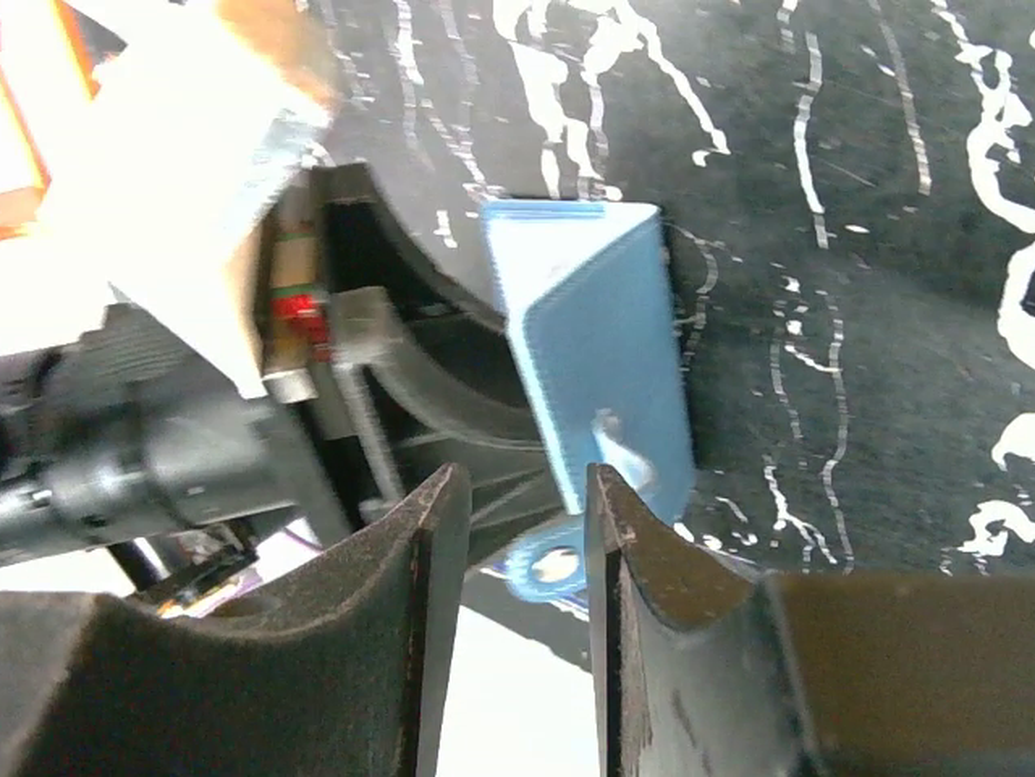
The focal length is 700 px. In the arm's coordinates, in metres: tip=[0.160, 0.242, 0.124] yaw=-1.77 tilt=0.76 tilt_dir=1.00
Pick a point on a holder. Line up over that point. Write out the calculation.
Holder: at (592, 348)
Going straight down, the gripper lands at: (760, 298)
Offset right in the image ≈ -0.022 m
Offset up in the image ≈ 0.000 m
Image right, in the arm's axes = (cos(yaw), sin(yaw)) = (cos(-1.77), sin(-1.77)) = (-0.198, -0.980)
Image up, in the arm's axes = (-sin(yaw), cos(yaw)) = (0.980, -0.198)
Move = offset right * image right + offset up * image up = -0.022 * (-0.198, -0.980) + 0.000 * (0.980, -0.198) = (0.004, 0.022) m
Target = tip + move = (0.160, 0.242) + (0.004, 0.022) = (0.164, 0.264) m
Distance to move = sqrt(0.004^2 + 0.022^2) = 0.022 m
Already lined up (within 0.02 m)? 0.022 >= 0.02, so no
